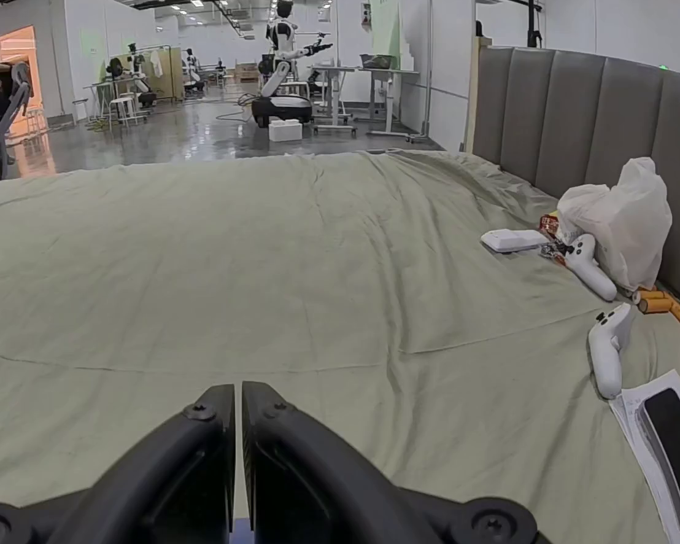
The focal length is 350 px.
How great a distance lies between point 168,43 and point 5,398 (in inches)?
290.43

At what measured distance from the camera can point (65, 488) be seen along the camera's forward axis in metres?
0.174

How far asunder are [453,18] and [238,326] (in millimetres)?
3030

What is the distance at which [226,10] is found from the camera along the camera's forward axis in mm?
5182

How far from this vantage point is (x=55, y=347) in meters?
0.282

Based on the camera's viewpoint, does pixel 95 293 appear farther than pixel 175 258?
No

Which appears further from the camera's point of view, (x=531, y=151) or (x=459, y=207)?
(x=531, y=151)

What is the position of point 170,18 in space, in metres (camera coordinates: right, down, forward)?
(-3.057, -5.013, 5.029)

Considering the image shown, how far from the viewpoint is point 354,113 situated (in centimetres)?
473.0

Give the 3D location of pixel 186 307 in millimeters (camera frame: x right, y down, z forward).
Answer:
(-175, 44, 376)

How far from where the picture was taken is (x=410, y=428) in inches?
11.10

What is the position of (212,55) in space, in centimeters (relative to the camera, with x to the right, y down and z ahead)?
(-228.1, -420.2, 553.3)

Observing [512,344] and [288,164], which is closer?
[512,344]

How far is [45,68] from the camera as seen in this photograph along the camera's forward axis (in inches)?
154.37

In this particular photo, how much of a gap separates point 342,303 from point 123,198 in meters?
0.557

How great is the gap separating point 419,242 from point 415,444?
0.339m

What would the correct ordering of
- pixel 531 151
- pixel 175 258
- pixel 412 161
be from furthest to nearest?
pixel 412 161 → pixel 531 151 → pixel 175 258

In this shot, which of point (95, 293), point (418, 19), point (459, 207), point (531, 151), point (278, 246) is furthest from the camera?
point (418, 19)

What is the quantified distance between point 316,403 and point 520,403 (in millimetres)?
198

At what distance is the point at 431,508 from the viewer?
2.49 inches

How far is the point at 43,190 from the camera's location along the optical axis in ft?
2.204

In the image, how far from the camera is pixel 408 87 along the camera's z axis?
11.765 ft

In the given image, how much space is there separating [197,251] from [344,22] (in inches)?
226.62
